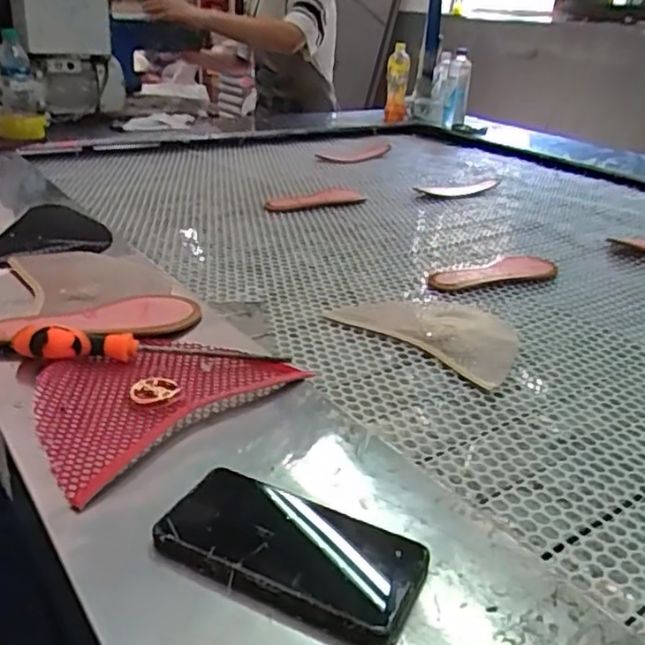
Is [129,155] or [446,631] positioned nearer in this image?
[446,631]

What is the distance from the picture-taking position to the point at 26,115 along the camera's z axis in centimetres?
147.2

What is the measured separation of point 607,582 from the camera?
0.447 metres

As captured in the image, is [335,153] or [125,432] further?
[335,153]

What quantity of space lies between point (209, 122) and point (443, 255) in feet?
3.296

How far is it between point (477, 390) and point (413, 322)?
0.150m

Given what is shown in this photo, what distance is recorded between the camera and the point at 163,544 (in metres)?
0.419

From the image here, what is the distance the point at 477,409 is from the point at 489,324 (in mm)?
196

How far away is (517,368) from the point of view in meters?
0.708

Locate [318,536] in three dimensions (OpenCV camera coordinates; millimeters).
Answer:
(-3, 136, 421)

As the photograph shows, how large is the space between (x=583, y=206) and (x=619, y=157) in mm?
399

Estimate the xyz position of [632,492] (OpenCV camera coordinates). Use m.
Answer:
(0.249, 0.137, 0.536)

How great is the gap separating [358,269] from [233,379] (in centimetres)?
40.2

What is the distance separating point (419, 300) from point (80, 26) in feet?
3.670

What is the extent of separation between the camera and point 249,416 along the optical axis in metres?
0.571

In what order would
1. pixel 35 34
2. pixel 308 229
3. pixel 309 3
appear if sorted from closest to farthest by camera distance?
pixel 308 229
pixel 35 34
pixel 309 3

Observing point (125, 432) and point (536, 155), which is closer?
point (125, 432)

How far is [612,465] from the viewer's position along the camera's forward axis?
566 mm

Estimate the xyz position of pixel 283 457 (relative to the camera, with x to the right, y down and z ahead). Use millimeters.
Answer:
(-30, 103, 509)

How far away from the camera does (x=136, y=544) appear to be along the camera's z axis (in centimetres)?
42.3

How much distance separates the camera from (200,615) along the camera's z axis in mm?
381

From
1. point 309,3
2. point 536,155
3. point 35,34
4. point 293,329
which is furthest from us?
point 309,3

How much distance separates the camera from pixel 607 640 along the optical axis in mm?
369
